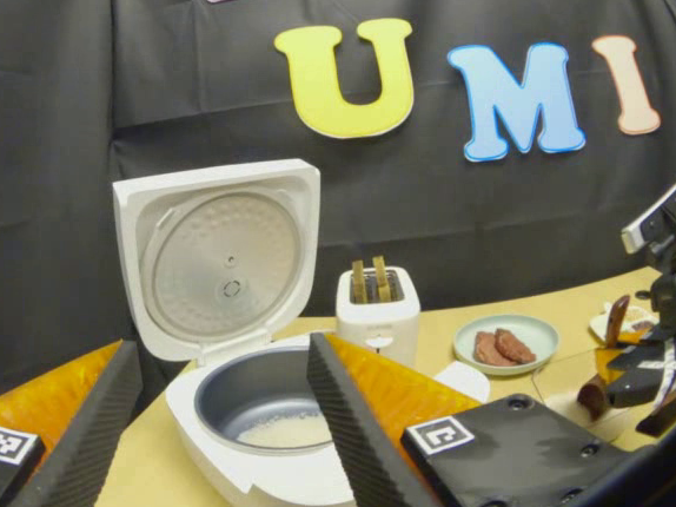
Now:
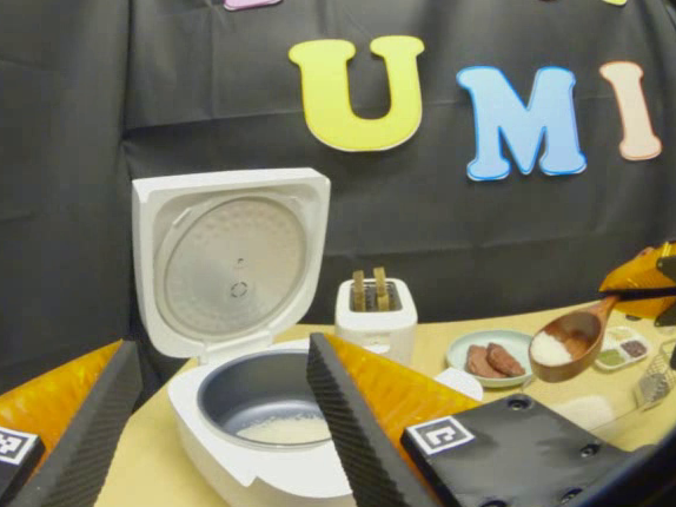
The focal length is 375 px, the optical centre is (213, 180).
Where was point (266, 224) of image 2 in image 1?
[255, 220]
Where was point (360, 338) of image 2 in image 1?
[362, 332]
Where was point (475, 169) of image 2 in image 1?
[472, 150]
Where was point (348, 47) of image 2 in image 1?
[334, 33]
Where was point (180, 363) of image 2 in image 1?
[178, 366]
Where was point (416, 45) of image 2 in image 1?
[403, 27]
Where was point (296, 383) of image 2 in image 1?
[296, 382]
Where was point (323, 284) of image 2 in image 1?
[321, 277]
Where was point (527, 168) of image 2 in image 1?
[525, 146]
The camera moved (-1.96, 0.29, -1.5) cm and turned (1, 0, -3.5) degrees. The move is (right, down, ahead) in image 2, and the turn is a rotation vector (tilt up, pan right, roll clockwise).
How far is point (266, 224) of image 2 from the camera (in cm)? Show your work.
Same point in image 1: (255, 220)
Lens distortion: too large to triangulate
Depth by eye ≈ 45.4 cm
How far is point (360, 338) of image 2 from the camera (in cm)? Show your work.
Same point in image 1: (362, 332)
Lens distortion: too large to triangulate
Depth by eye ≈ 50.8 cm
